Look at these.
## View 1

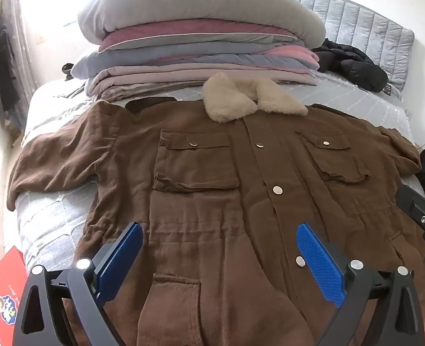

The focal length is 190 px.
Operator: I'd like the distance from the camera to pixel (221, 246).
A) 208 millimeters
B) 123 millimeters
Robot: A
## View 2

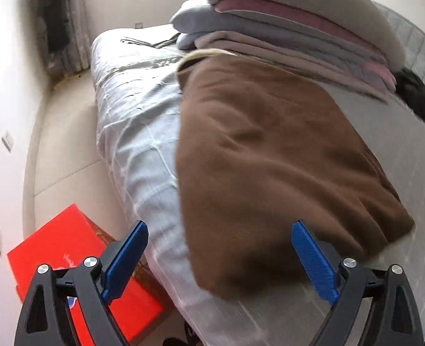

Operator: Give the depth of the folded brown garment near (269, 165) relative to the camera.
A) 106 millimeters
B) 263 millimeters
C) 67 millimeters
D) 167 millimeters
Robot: D
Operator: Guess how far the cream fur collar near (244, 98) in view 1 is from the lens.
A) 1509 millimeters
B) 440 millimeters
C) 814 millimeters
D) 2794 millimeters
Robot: B
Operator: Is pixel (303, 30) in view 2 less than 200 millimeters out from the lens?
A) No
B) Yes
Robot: A
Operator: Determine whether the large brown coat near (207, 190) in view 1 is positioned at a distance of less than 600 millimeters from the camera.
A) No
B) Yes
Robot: B
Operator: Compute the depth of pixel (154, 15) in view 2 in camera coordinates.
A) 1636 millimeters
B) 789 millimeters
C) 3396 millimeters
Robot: A
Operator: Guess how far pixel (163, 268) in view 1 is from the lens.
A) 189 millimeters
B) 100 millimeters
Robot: A
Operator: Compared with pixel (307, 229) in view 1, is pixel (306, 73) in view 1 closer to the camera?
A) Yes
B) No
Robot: B
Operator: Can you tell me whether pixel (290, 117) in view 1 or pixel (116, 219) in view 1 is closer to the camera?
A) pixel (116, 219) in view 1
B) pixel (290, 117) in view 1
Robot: A
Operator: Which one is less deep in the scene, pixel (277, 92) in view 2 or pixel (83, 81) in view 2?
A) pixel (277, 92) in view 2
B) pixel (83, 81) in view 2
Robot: A
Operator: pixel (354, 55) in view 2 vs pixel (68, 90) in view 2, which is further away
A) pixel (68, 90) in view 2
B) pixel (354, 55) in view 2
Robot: A
